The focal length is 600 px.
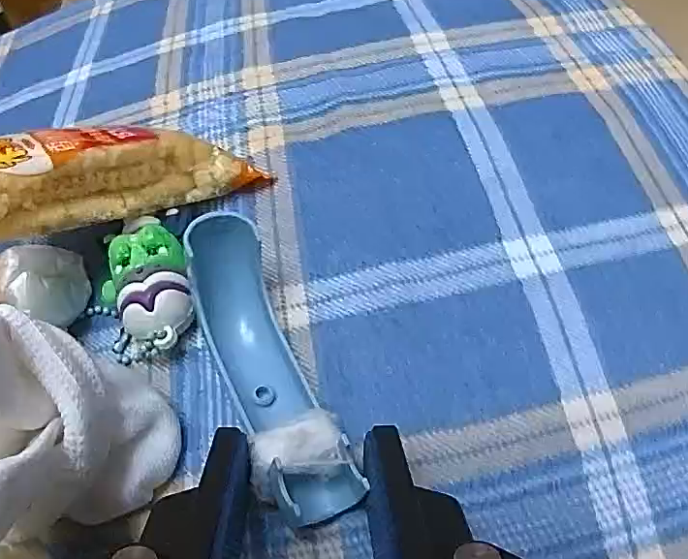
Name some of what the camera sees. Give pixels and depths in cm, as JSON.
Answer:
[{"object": "snack pack", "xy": [78, 182], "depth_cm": 14.5}, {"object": "toy", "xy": [151, 284], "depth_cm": 14.3}]

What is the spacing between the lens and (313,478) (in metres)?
0.121

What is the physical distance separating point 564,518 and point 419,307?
6.2 cm

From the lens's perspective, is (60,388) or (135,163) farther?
(135,163)

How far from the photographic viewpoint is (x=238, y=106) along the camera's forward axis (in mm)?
207

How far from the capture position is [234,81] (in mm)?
217

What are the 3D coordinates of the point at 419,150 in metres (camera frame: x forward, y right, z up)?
(0.181, 0.023, 0.039)

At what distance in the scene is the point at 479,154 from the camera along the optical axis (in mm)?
176

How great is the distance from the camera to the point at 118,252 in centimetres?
15.0

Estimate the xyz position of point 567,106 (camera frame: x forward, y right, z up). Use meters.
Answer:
(0.184, 0.074, 0.057)

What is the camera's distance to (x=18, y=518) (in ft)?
0.283

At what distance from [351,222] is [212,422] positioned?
0.067 metres

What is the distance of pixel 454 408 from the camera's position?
13.2 centimetres

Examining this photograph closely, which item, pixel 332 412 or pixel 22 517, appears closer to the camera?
pixel 22 517

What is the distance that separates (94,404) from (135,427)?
0.056ft

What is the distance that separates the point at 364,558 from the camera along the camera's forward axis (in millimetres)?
115

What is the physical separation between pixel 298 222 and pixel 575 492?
103mm

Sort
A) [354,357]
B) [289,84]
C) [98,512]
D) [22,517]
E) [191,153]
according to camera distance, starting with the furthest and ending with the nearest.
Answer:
[289,84]
[191,153]
[354,357]
[98,512]
[22,517]
